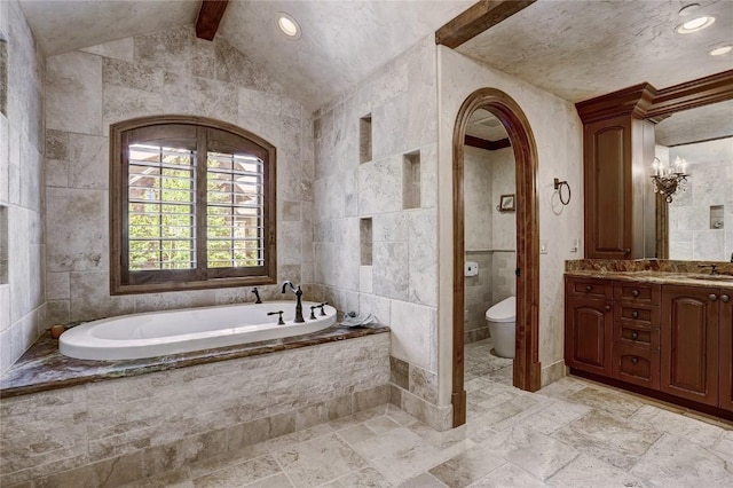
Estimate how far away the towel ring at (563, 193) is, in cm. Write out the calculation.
Edge pixels: (554, 178), (568, 205)
True size: about 26.0 cm
Size in the image = sqrt((568 - 554)^2 + (205 - 178)^2) = 30 px
Focal length: about 370 px
Depth = focal length * true size / size in the image = 370 * 26.0 / 30 = 320.7 cm
